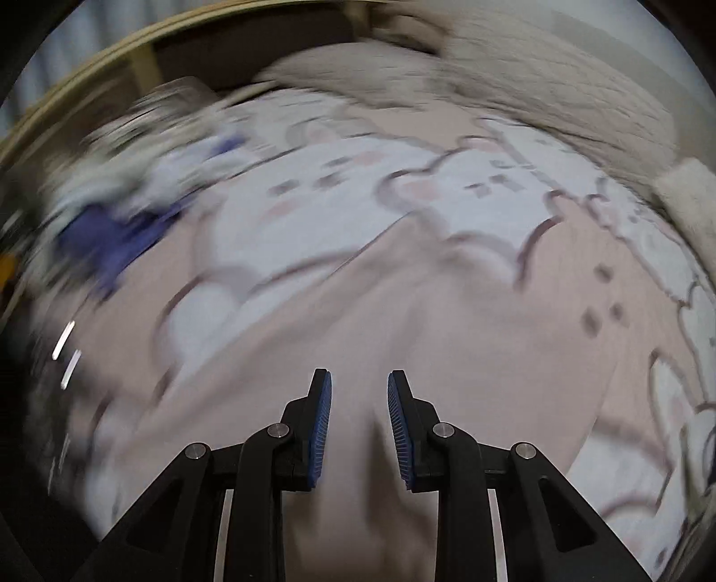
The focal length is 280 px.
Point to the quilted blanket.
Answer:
(559, 90)

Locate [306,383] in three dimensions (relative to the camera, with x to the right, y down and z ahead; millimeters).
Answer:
(-37, 51, 181)

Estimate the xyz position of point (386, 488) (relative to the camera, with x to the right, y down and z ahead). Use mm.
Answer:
(16, 108, 140)

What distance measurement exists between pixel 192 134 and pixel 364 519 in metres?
0.484

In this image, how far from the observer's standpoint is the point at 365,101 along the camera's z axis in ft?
1.459

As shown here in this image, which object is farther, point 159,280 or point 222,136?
point 222,136

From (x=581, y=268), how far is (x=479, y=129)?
1.119 ft

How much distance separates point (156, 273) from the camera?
9.36 inches

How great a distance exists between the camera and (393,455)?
151mm

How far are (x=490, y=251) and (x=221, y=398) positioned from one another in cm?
26.1

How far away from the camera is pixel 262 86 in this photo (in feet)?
1.677

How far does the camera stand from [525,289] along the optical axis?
0.695 ft

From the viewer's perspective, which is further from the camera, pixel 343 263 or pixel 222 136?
pixel 222 136

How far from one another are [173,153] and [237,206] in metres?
0.141

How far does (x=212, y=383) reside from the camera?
0.585 ft

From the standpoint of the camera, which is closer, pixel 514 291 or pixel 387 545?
pixel 387 545

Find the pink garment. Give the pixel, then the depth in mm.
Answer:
(447, 340), 192 mm

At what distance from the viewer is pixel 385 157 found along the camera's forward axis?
0.340 meters

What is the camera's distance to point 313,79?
470 millimetres

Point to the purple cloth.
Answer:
(107, 241)
